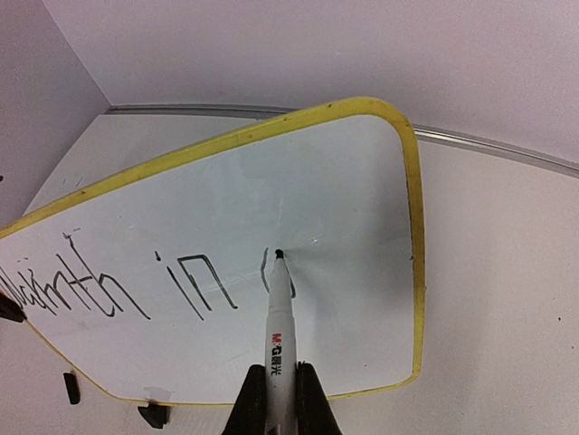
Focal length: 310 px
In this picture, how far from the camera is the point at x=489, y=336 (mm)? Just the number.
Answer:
225
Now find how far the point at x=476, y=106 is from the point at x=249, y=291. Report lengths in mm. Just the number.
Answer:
376
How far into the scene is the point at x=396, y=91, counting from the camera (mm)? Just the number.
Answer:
380
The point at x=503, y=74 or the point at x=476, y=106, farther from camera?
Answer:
point at x=476, y=106
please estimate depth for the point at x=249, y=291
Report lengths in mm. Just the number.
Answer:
146
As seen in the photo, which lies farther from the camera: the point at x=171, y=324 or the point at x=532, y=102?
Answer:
point at x=532, y=102
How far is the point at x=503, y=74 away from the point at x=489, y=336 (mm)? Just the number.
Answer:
294
